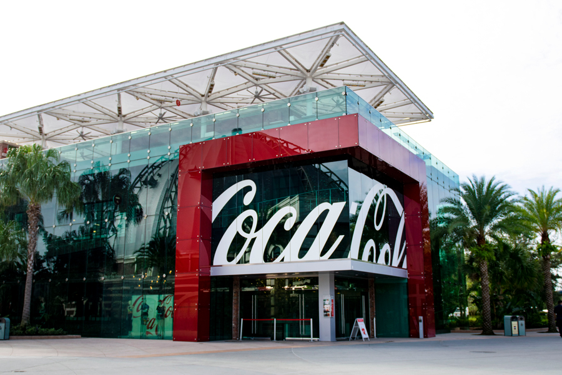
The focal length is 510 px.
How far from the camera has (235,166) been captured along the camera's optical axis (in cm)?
2325

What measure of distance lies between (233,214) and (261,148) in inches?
134

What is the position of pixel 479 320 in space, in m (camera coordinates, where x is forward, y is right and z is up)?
(35.91, 13.95, -9.34)

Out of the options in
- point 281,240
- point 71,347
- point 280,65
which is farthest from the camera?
point 280,65

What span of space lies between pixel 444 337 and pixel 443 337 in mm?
69

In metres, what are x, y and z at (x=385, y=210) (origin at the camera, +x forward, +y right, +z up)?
(25.22, 5.17, -1.13)

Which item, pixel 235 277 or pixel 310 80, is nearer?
pixel 235 277

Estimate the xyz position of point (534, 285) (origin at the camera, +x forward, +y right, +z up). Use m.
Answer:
(31.30, 15.57, -6.03)

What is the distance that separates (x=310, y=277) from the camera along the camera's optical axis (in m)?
22.8

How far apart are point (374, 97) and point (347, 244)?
541 inches

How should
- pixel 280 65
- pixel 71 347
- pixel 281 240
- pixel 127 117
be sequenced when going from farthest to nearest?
1. pixel 127 117
2. pixel 280 65
3. pixel 281 240
4. pixel 71 347

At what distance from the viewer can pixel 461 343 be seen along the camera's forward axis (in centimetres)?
2053

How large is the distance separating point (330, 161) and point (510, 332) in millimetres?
14357

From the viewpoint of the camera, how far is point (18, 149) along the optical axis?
85.1ft

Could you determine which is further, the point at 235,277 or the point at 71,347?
the point at 235,277

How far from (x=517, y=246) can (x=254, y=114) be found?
19.3 m

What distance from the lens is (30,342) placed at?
20.9m

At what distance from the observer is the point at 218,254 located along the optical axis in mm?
23281

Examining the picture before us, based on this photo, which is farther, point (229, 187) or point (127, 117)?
point (127, 117)

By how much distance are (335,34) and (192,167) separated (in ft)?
29.8

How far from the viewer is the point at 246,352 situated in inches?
644

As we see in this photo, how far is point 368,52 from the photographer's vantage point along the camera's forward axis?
2564 cm

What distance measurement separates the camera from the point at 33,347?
1803 centimetres
